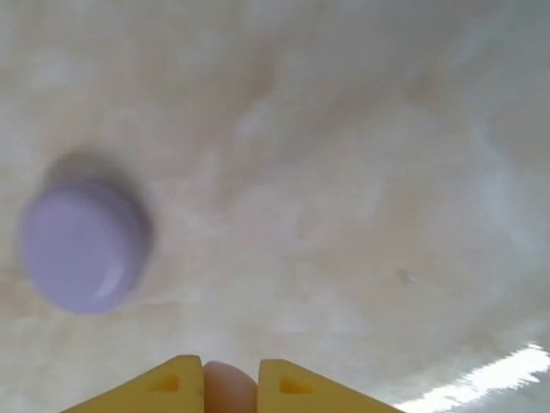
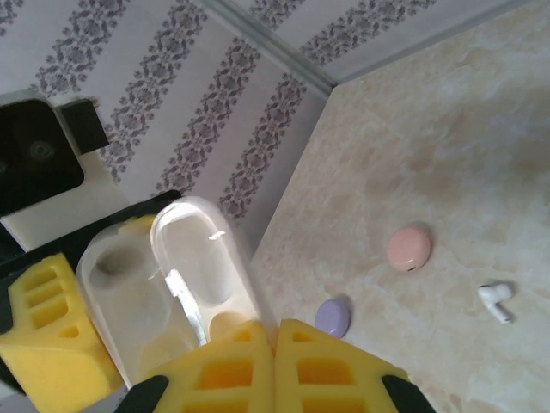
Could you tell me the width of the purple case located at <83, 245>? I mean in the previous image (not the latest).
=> 0.048 meters
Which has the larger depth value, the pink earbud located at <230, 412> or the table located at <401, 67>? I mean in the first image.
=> The table
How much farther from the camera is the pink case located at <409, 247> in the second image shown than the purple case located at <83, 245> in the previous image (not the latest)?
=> 0.169 meters
